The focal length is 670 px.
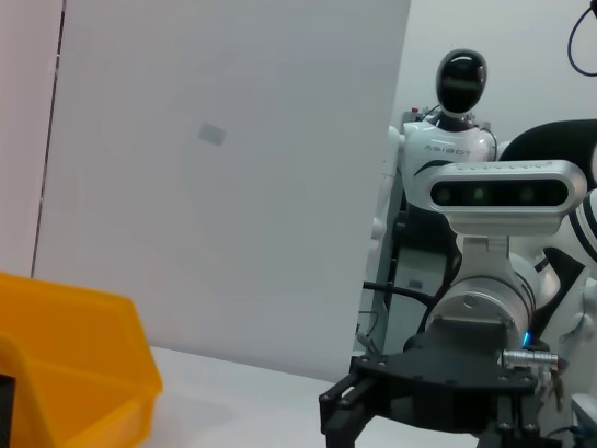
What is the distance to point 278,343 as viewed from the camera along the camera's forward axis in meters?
0.795

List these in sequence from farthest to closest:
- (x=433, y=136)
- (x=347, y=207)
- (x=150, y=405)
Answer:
(x=433, y=136) > (x=347, y=207) > (x=150, y=405)

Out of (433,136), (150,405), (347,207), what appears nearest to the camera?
(150,405)

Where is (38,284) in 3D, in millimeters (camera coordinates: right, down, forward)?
(-195, 45, 498)

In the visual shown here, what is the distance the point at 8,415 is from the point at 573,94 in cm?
251.2

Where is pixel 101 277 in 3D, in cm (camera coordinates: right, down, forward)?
(-24.0, 6.5, 80.7)

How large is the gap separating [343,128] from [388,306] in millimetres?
1810

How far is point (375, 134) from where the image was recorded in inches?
30.37

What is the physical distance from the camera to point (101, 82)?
786 millimetres

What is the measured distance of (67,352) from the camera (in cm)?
49.2

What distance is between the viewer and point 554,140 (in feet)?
5.681

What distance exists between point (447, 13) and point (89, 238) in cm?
201.4

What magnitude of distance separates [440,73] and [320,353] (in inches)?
61.05

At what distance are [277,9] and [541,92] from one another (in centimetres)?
196.7

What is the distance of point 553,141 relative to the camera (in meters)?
1.734

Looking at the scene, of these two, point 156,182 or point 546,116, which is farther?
point 546,116

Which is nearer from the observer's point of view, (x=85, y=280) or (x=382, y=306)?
(x=85, y=280)

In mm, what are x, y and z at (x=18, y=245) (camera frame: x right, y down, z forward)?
(-329, 26, 781)

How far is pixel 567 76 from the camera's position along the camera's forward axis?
2.482 m

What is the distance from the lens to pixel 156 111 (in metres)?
0.785

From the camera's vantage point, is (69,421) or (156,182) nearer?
(69,421)

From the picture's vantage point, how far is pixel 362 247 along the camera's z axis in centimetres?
78.3

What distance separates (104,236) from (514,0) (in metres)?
2.102
